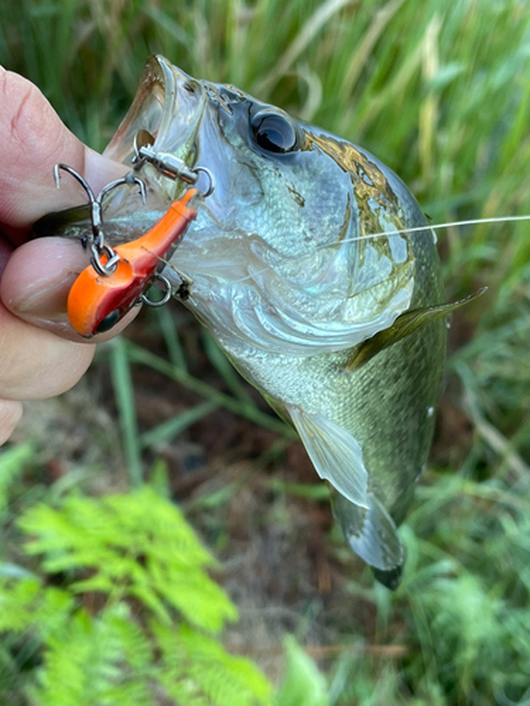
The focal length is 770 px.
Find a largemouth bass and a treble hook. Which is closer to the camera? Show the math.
Largemouth bass: pixel (303, 285), depth ~ 16.4 cm
Treble hook: pixel (99, 215), depth ~ 14.4 cm
Comparison: 14.4 < 16.4
Answer: treble hook
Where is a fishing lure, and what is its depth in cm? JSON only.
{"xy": [133, 257], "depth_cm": 14.0}
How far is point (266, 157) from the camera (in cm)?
15.7
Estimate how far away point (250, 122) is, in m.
0.155
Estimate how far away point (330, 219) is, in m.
0.164
